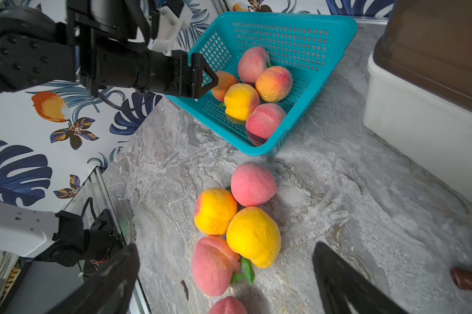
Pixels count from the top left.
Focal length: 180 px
The orange-yellow peach @ column 275, row 80 sits thirty-three centimetres from the gripper's fingertips.
The pink peach @ column 215, row 260 sits nineteen centimetres from the gripper's fingertips.
The basket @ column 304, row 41 sits thirty-nine centimetres from the gripper's fingertips.
